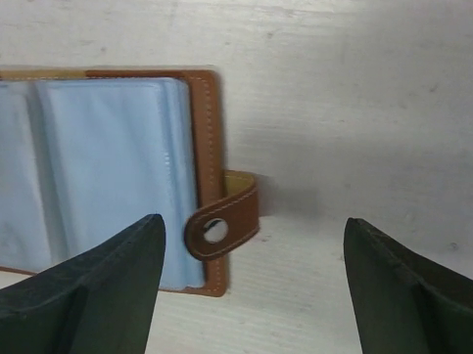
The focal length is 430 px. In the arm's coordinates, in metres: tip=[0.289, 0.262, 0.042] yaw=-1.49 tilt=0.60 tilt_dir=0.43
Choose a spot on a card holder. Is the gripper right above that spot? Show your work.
Card holder: pixel (70, 152)
Spot straight below the gripper: (272, 191)
Offset right in the image ≈ -0.091 m
Offset up in the image ≈ 0.014 m
Image right, in the arm's axes = (cos(yaw), sin(yaw)) = (cos(-1.49), sin(-1.49)) = (0.081, -0.997)
Image up, in the arm's axes = (-sin(yaw), cos(yaw)) = (0.997, 0.081)
Move = offset right * image right + offset up * image up = -0.091 * (0.081, -0.997) + 0.014 * (0.997, 0.081) = (0.007, 0.092) m
Goal = tip + move = (0.289, 0.262) + (0.007, 0.092) = (0.296, 0.354) m
Distance to move = sqrt(0.007^2 + 0.092^2) = 0.092 m
Lined up (within 0.02 m)? 0.092 >= 0.02, so no
